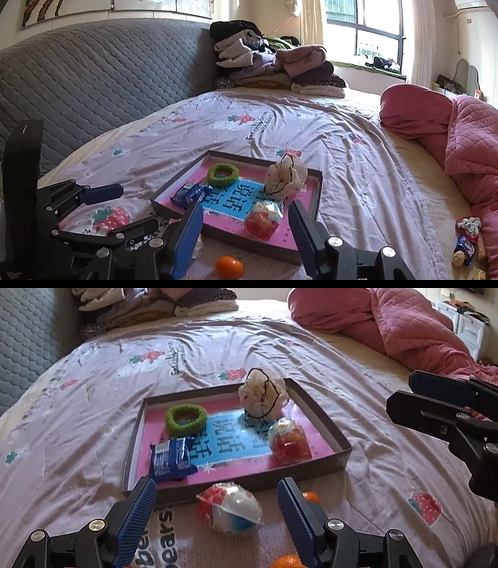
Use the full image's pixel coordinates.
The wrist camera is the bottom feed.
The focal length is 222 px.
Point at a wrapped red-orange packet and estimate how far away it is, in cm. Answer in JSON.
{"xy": [288, 443], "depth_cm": 26.3}
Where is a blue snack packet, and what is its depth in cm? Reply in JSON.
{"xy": [172, 457], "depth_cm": 28.3}
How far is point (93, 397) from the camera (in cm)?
48.0
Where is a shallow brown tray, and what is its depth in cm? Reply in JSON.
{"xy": [324, 428], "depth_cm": 32.7}
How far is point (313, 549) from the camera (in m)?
0.067
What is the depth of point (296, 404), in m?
0.401
